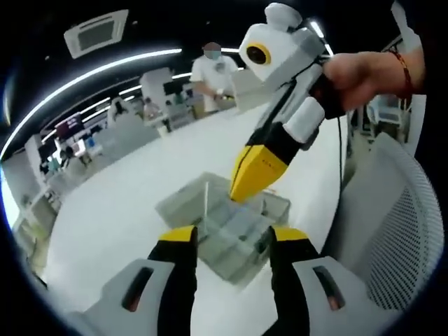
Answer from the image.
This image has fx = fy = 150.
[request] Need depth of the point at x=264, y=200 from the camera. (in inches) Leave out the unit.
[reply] 10.6
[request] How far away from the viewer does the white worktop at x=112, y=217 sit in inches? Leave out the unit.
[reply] 13.4
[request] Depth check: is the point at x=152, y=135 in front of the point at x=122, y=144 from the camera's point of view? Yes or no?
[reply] No
